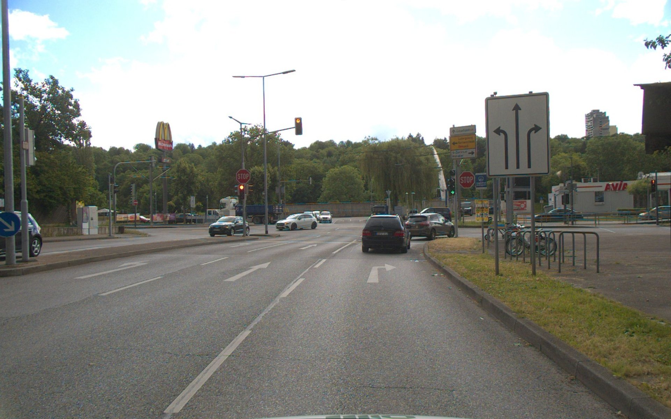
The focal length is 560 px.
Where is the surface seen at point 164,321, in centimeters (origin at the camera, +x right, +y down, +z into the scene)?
(-242, 151, 776)

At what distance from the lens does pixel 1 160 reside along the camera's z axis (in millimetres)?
35114

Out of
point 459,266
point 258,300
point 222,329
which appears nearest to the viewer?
point 222,329

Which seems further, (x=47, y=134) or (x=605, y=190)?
(x=605, y=190)

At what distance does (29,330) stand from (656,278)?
1079cm

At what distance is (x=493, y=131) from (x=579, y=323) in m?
5.73

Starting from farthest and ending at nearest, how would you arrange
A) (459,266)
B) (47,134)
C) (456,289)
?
1. (47,134)
2. (459,266)
3. (456,289)

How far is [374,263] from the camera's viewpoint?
16681 millimetres

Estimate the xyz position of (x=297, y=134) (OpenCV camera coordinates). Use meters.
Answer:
(-2.65, -4.16, 34.66)

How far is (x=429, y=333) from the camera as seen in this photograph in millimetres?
7028

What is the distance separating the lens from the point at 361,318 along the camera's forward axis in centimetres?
795

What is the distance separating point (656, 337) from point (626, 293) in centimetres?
360

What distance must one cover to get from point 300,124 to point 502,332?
28679 millimetres

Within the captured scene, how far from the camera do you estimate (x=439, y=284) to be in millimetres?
11868

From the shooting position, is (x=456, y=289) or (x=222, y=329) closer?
(x=222, y=329)

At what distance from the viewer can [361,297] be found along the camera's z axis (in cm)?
993

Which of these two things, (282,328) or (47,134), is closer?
(282,328)

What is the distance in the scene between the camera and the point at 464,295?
10256mm

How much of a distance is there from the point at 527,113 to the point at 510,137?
56cm

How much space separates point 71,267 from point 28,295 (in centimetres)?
499

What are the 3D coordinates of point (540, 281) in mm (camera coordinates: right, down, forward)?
(3792, 1366, 10731)

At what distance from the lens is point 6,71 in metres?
13.7

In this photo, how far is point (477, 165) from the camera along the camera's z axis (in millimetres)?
11776
